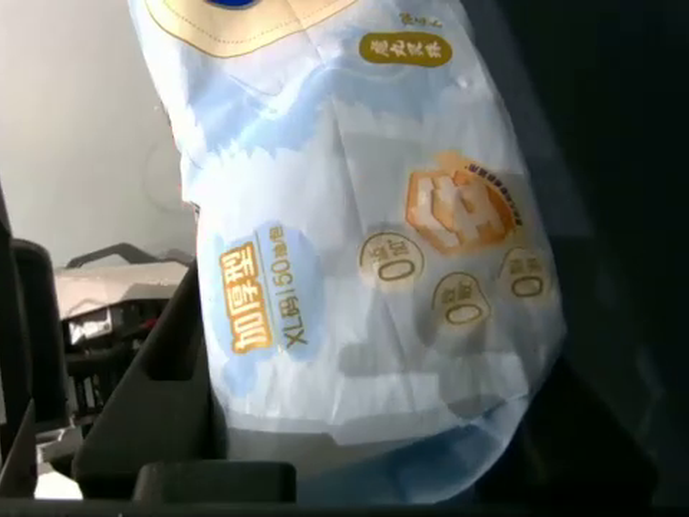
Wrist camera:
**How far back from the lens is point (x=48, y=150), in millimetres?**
approx. 1117 mm

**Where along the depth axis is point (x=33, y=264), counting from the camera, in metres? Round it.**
approx. 0.36 m

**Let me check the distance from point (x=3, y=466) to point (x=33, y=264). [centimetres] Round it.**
approx. 16 cm

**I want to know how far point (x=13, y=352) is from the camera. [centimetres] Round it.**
approx. 30 cm

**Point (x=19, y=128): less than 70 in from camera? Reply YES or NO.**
YES

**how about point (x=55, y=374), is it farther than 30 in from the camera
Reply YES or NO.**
NO

